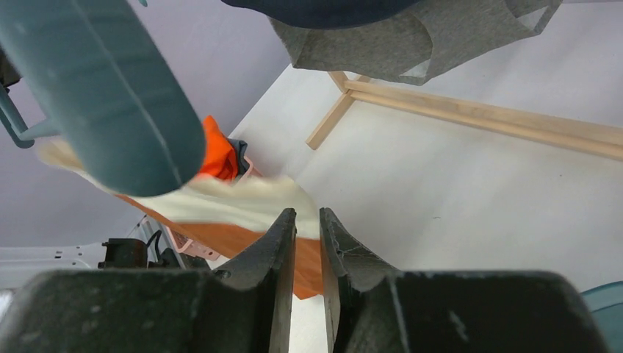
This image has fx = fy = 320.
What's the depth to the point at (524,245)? About 34.7 centimeters
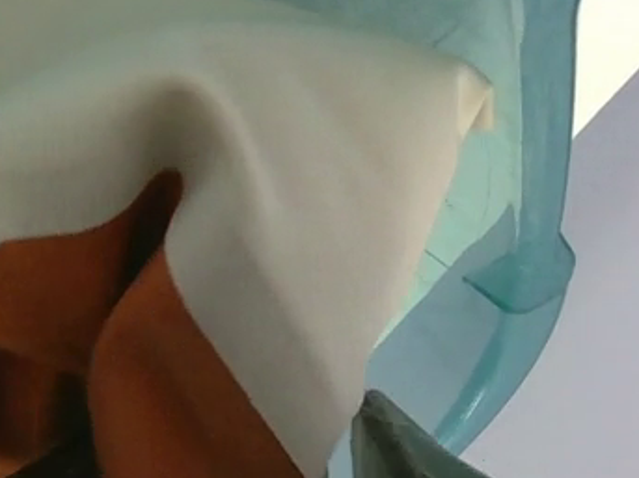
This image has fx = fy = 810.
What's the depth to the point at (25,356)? About 9.9 centimeters
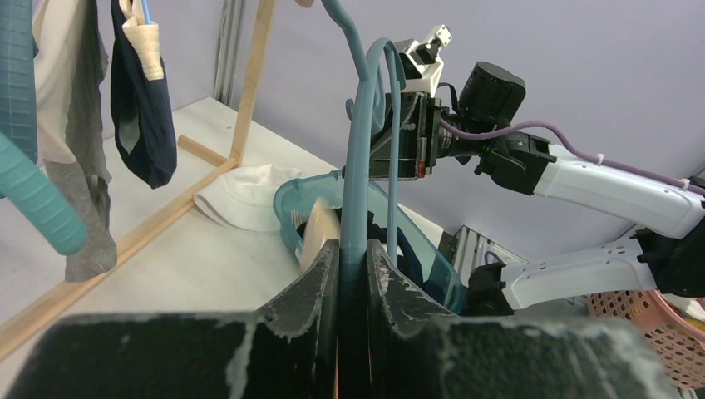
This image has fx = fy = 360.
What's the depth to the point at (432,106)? About 40.6 centimeters
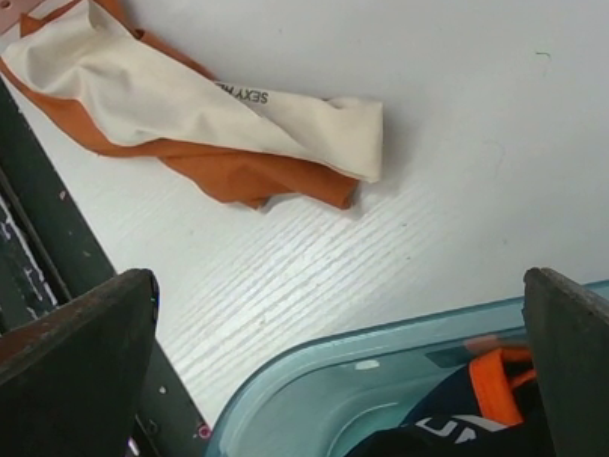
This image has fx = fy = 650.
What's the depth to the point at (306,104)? About 40.4 centimeters
